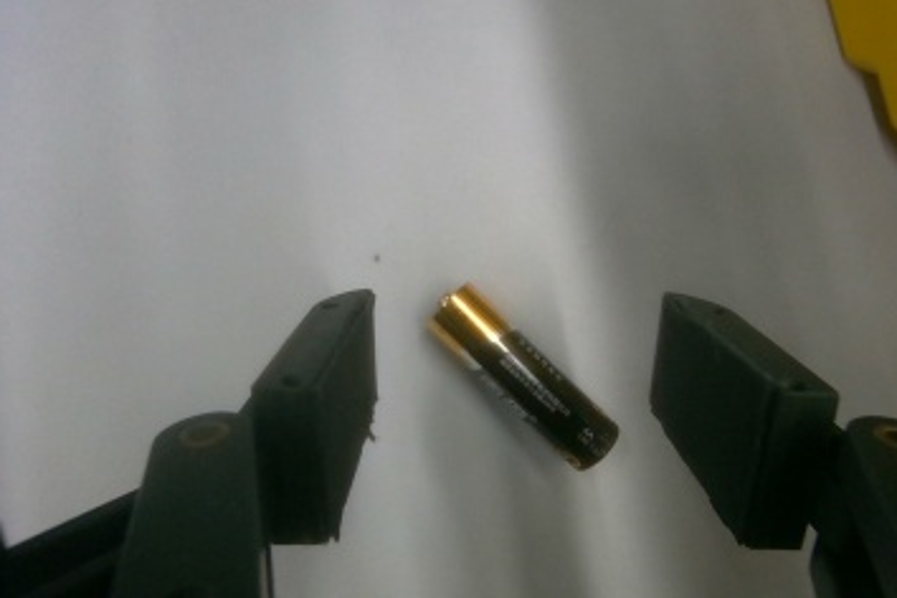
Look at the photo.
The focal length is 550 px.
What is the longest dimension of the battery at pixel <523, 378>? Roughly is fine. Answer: About 5 centimetres
